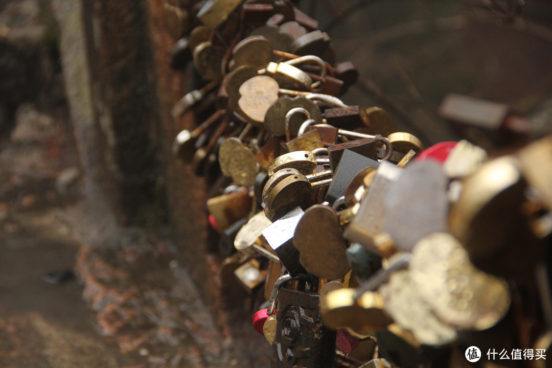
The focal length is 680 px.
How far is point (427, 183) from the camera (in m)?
0.30
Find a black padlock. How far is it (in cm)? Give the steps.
Position in the image: (347, 173)
Edge pixels: (325, 200), (362, 155)
Apparent size = √((362 - 325)² + (200 - 155)²) = 58 px
Real size ≈ 3.4 cm
Depth = focal length · real size / apparent size = 680 · 3.4 / 58 = 39.9 cm
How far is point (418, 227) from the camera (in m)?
0.30
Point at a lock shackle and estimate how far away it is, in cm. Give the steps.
Position in the image: (384, 273)
Edge pixels: (353, 297), (411, 253)
Apparent size = √((411 - 353)² + (297 - 253)²) = 73 px
Real size ≈ 3.3 cm
Depth = focal length · real size / apparent size = 680 · 3.3 / 73 = 30.7 cm
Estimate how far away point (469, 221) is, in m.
0.27
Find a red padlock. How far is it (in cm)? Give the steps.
Position in the image: (437, 152)
Edge pixels: (416, 159), (457, 142)
Apparent size = √((457 - 416)² + (159 - 142)²) = 44 px
Real size ≈ 2.3 cm
Depth = focal length · real size / apparent size = 680 · 2.3 / 44 = 35.5 cm
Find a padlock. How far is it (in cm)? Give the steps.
Position in the image: (496, 221)
Edge pixels: (483, 163), (509, 277)
Apparent size = √((509 - 483)² + (277 - 163)²) = 117 px
Real size ≈ 4.7 cm
Depth = focal length · real size / apparent size = 680 · 4.7 / 117 = 27.3 cm
